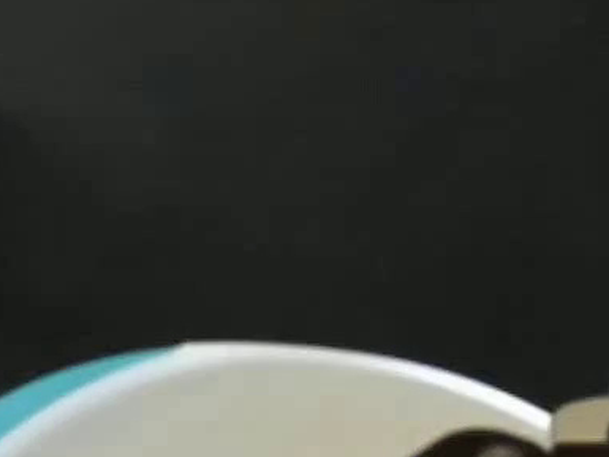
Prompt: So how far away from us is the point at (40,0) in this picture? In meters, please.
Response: 0.608 m.

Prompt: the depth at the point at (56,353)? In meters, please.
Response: 0.537 m.

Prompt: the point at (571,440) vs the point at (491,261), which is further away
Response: The point at (491,261).

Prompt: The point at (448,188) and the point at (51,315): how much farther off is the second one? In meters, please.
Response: 0.080 m.

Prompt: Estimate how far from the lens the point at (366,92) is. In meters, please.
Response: 0.497 m.

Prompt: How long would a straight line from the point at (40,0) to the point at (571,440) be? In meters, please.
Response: 0.522 m.

